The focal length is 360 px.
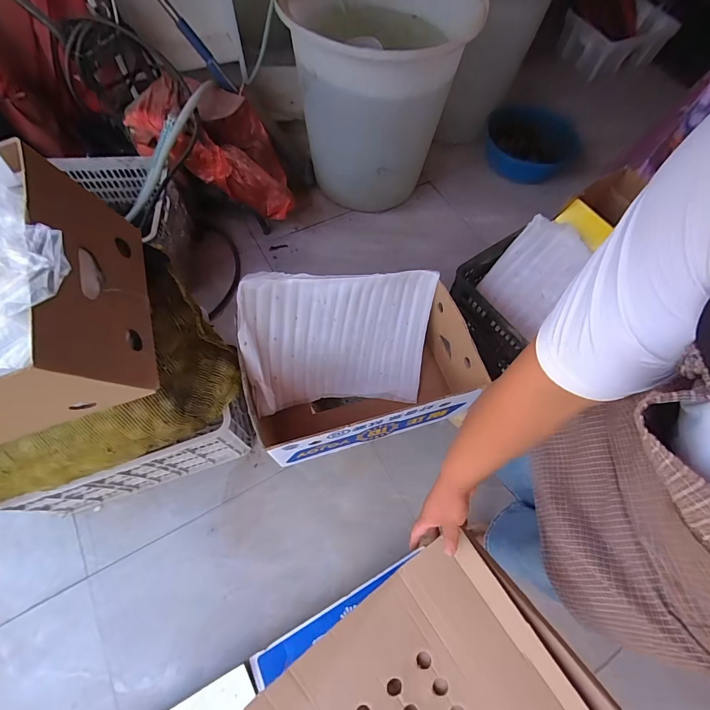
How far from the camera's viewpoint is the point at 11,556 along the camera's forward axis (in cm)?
101.7

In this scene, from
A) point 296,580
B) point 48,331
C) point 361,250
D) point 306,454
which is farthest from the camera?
point 361,250

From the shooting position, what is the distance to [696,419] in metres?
0.22

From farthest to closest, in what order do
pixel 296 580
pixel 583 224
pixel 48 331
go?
pixel 583 224 > pixel 296 580 > pixel 48 331

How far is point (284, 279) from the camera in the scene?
2.830ft

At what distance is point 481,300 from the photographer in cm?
110.0

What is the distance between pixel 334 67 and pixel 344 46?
80 mm

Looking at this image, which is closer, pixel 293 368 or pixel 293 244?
pixel 293 368

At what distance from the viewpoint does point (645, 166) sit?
126.3 centimetres

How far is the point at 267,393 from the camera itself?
34.89 inches

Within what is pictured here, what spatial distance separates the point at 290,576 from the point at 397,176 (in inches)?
72.86

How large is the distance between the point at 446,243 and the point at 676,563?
1.55 meters

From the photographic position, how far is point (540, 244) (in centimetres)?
119.8

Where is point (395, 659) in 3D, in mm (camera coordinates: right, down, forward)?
(57, 434, 516)

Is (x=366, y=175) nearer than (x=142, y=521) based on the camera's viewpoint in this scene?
No

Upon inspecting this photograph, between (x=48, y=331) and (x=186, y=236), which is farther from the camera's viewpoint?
(x=186, y=236)

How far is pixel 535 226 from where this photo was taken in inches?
46.80

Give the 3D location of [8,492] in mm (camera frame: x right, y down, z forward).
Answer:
(-685, 271, 716)

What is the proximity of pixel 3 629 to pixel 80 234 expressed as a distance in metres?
1.07

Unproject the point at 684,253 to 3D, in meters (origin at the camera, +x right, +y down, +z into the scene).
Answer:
(0.177, -0.054, 0.195)

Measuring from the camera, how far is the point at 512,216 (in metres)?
1.89

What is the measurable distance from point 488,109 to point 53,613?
284.1 cm

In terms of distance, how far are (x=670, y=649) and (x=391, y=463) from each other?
2.448ft
